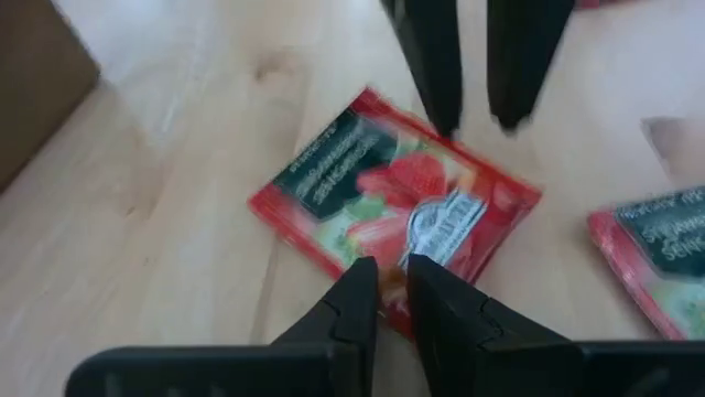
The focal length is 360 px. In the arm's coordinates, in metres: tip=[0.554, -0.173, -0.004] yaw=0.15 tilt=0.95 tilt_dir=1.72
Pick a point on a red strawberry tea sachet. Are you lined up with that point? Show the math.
Red strawberry tea sachet: at (375, 189)
Going straight down, the gripper lands at: (388, 264)
Error right in the image ≈ -0.004 m
Error up in the image ≈ 0.022 m
Image right, in the arm's axes = (cos(yaw), sin(yaw)) = (cos(0.15), sin(0.15)) = (0.989, 0.149)
Image up, in the arm's axes = (-sin(yaw), cos(yaw)) = (-0.149, 0.989)
Move = error right · image right + error up · image up = -0.004 · (0.989, 0.149) + 0.022 · (-0.149, 0.989) = (-0.007, 0.021) m
Target = tip + move = (0.554, -0.173) + (-0.007, 0.021) = (0.547, -0.152) m
Distance to move = √((-0.007)² + 0.021²) = 0.022 m
Lined up (within 0.02 m)? 0.022 ≥ 0.02, so no
